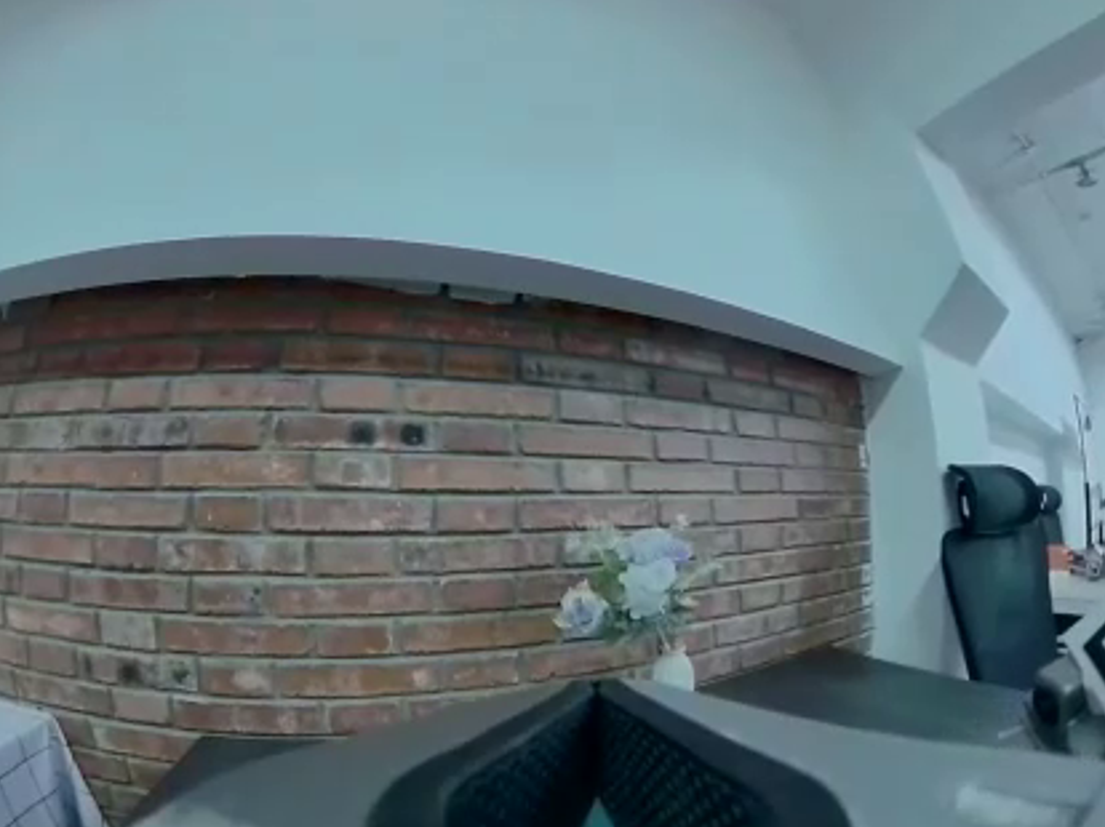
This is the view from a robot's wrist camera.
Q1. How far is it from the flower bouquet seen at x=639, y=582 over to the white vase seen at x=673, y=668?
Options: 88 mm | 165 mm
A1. 165 mm

